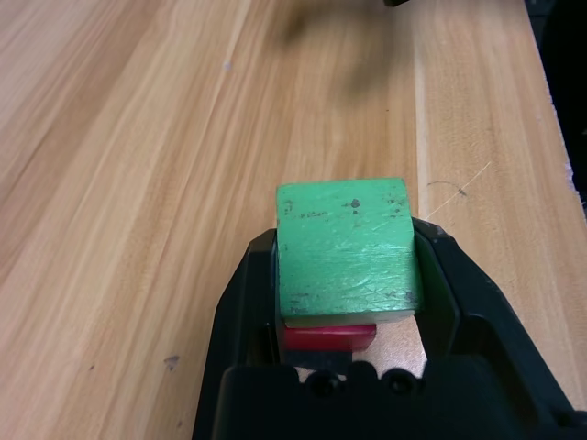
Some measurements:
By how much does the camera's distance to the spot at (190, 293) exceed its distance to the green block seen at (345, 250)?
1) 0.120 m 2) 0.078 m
2
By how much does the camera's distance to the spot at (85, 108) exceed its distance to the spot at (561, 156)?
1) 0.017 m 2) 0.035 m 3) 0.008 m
2
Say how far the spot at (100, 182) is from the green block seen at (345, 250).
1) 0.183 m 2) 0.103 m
1
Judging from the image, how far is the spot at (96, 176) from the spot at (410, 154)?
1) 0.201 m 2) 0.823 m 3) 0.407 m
1
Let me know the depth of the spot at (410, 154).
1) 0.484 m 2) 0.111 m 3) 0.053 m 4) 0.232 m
4
